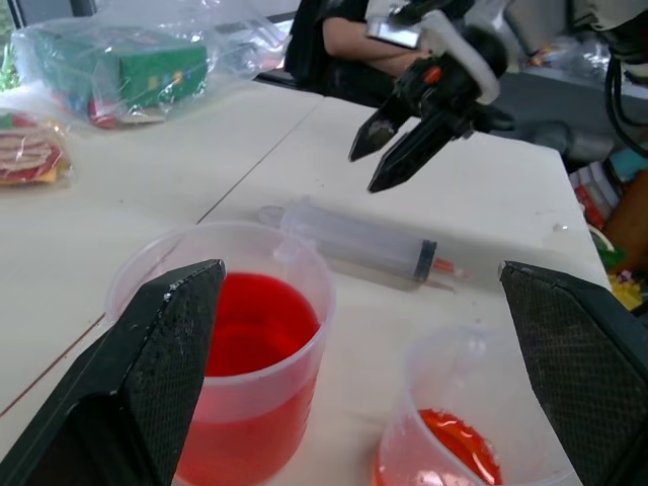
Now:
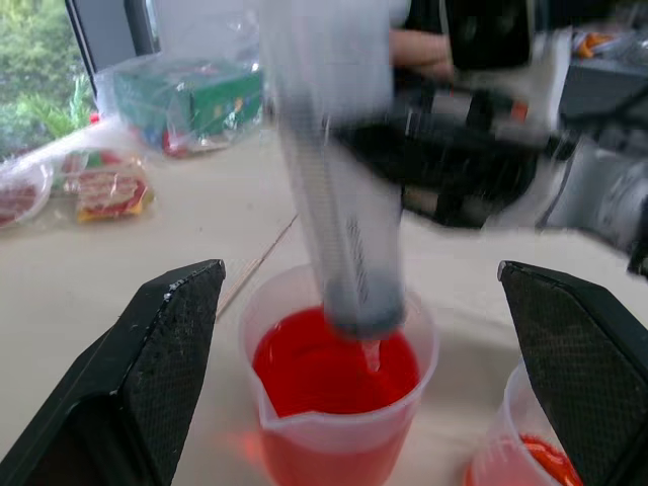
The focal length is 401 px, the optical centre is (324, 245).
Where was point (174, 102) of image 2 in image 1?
[100, 67]
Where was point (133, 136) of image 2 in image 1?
[57, 102]
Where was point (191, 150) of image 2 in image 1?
[121, 121]
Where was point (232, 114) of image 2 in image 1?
[169, 87]
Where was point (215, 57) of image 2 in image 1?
[153, 25]
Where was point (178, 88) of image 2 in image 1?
[105, 52]
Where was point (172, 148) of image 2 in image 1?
[99, 117]
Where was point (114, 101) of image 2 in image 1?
[36, 63]
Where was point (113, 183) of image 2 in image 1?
[20, 147]
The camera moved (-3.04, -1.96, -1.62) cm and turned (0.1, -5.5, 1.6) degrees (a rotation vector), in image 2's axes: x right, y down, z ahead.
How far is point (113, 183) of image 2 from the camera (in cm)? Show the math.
In image 1: (20, 147)
Lens distortion: small
Corrected for the turn = (20, 147) rotated by (-0.1, 5.5, -1.6) degrees = (74, 161)
Shift in x = 74 - 113 = -39 px
Pixels from centre = 74 - 324 = -250 px
Depth = (focal length * move right - pixels from centre * move ahead) / shift = (401 * (-3.04) - (-250) * (-1.62)) / (-39) = (-1219.04 - 405) / (-39) = -1624.04 / (-39) = 41.6 cm
